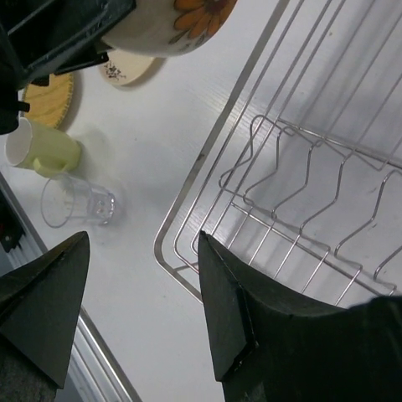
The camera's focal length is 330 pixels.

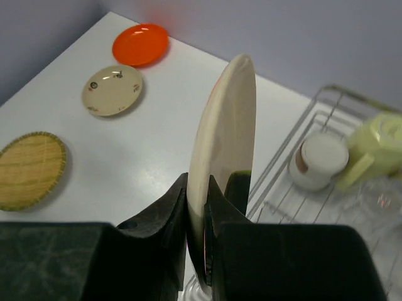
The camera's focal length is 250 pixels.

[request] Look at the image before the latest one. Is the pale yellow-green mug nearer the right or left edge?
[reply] left
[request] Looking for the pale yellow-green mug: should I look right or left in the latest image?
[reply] right
